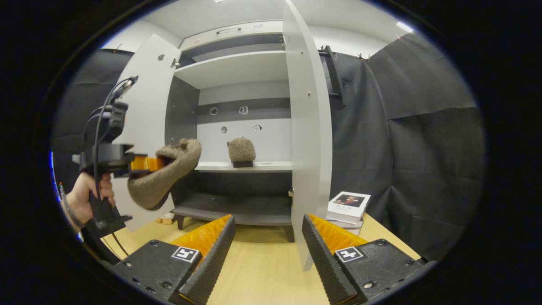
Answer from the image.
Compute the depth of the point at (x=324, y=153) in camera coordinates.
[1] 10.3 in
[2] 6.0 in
2
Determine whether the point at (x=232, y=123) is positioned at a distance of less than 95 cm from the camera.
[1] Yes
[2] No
1
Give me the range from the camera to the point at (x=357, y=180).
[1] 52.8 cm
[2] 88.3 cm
2
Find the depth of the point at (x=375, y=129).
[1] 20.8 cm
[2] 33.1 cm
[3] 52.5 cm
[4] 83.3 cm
4
